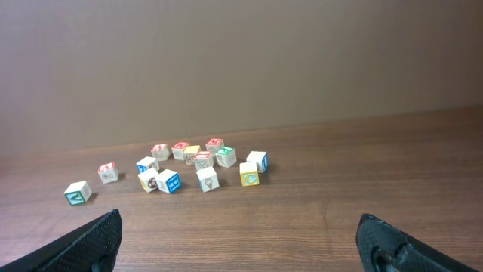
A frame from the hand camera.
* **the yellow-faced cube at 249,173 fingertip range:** 32.7 cm
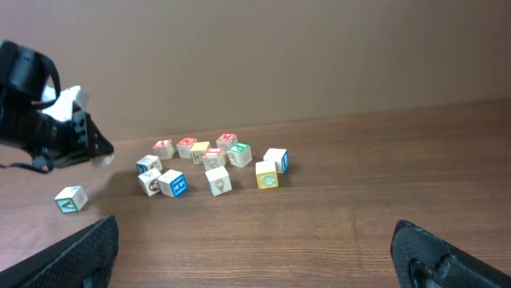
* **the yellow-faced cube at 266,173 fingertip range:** 32.6 cm
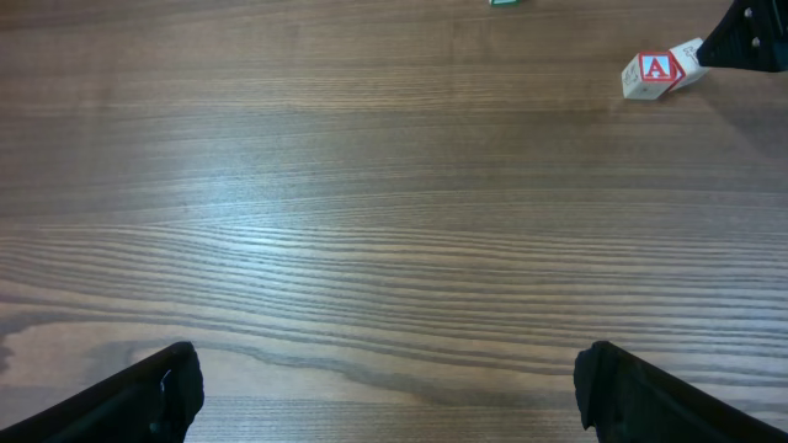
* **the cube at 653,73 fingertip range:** 37.7 cm
